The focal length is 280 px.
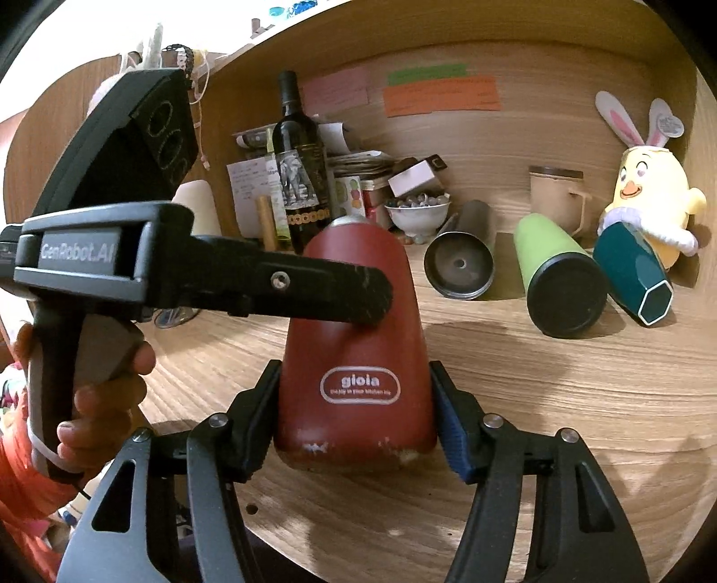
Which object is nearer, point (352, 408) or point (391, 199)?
point (352, 408)

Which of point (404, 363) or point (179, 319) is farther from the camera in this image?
point (179, 319)

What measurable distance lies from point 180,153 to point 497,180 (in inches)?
17.83

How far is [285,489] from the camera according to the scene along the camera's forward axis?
10.3 centimetres

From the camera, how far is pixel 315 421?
0.249ft

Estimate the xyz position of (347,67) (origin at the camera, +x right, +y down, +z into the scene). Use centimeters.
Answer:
(-1.1, -45.3, 40.4)

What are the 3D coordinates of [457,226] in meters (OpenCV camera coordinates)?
(0.097, -0.066, 0.237)

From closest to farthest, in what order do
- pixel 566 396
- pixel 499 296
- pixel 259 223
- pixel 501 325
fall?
pixel 566 396 < pixel 501 325 < pixel 499 296 < pixel 259 223

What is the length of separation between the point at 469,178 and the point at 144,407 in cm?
53.1

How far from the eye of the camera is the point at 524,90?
0.284 meters

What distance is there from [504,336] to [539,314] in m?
0.032

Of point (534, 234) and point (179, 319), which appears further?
point (179, 319)

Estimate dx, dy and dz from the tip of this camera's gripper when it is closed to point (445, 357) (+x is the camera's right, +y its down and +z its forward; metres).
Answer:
(0.060, 0.003, 0.044)

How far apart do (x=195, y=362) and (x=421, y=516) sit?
0.203 metres

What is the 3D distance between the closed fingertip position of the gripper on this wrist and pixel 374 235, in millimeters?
67

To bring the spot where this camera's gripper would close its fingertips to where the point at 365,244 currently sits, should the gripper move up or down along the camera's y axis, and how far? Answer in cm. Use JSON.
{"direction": "up", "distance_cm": 6.1}

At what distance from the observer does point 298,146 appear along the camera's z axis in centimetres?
33.9

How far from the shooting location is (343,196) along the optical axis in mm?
428

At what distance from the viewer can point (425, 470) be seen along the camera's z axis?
0.342ft

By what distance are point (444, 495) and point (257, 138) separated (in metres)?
0.535

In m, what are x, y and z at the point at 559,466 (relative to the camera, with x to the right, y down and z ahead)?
(0.057, 0.047, 0.049)

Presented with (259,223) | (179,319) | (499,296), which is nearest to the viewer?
(499,296)

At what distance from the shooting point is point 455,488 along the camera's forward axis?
0.303 ft

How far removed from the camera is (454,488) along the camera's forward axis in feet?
0.303

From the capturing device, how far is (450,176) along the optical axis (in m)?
0.431

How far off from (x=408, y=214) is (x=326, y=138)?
179 millimetres

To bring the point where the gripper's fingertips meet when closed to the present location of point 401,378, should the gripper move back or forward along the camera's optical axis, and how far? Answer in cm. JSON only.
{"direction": "back", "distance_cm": 4.3}
